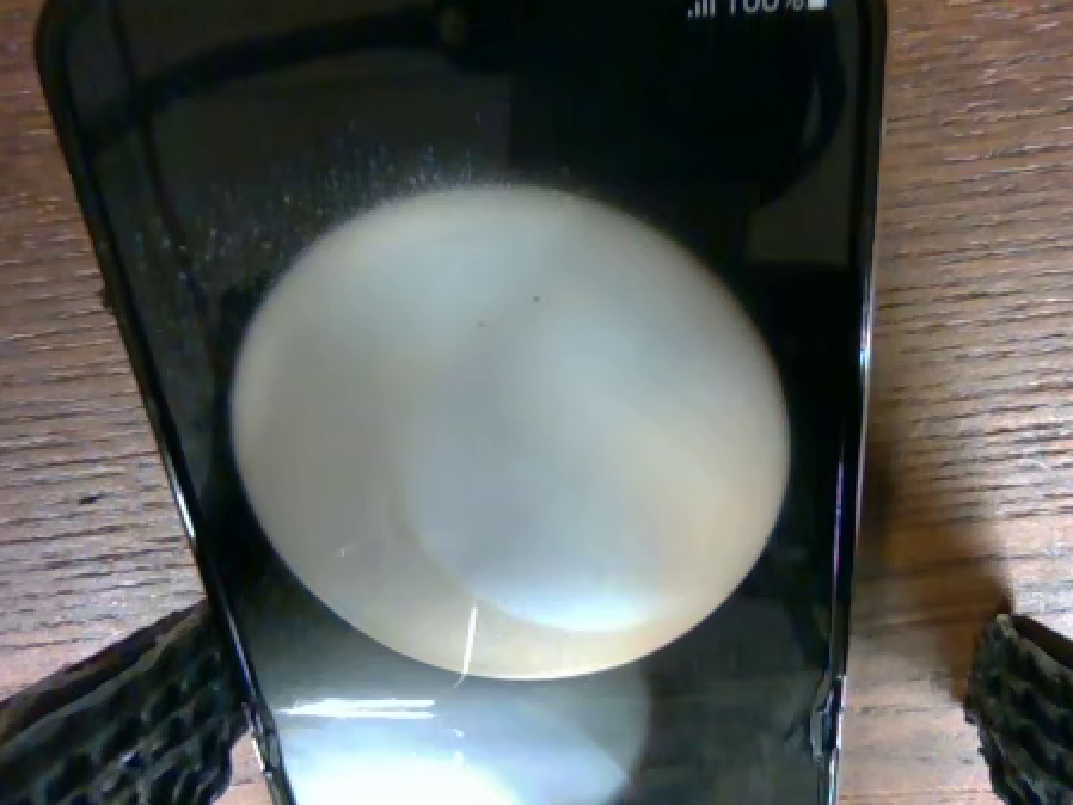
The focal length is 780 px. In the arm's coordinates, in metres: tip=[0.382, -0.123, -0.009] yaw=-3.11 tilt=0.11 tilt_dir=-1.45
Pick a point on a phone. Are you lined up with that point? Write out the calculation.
Phone: pixel (287, 87)
Spot straight below the gripper: (620, 651)
Error right in the image ~ -0.030 m
Error up in the image ~ 0.064 m
Image right, in the arm's axes = (cos(yaw), sin(yaw)) = (cos(-3.11), sin(-3.11)) = (-1.000, -0.032)
Image up, in the arm's axes = (-sin(yaw), cos(yaw)) = (0.032, -1.000)
Move = error right * image right + error up * image up = -0.030 * (-1.000, -0.032) + 0.064 * (0.032, -1.000) = (0.032, -0.063) m
Goal = tip + move = (0.382, -0.123) + (0.032, -0.063) = (0.414, -0.186) m
Distance to move = sqrt(0.032**2 + (-0.063)**2) = 0.071 m
Lined up (within 0.02 m)? 0.071 >= 0.02, so no
